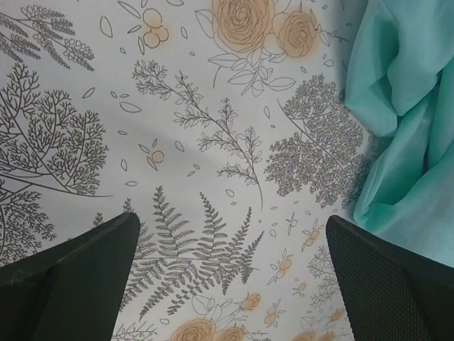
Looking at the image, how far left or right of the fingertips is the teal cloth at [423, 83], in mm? right 126 millimetres
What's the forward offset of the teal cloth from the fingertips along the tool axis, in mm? 103 millimetres
